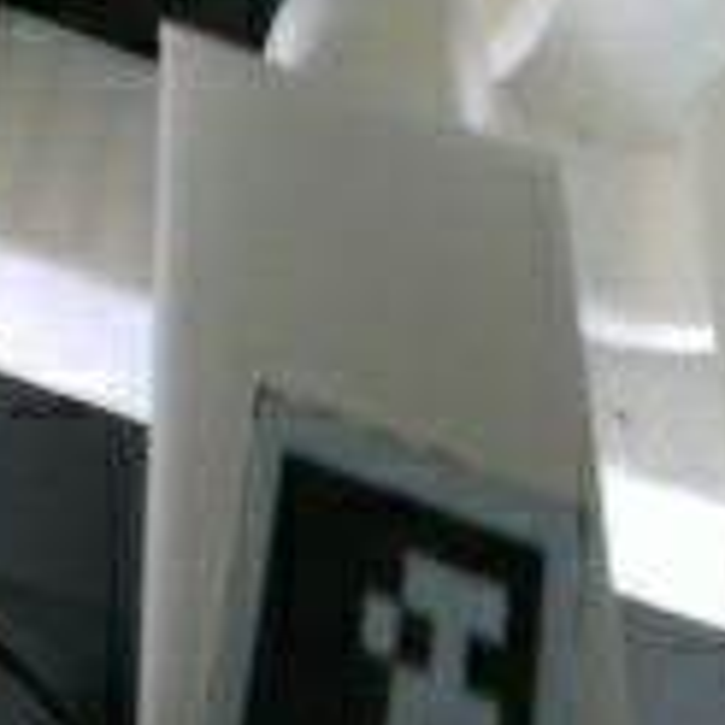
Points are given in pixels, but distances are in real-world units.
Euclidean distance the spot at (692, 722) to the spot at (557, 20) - 14.6 centimetres
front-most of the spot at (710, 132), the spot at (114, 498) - The spot at (710, 132)
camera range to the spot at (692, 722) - 25.0 centimetres
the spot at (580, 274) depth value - 14.4 centimetres
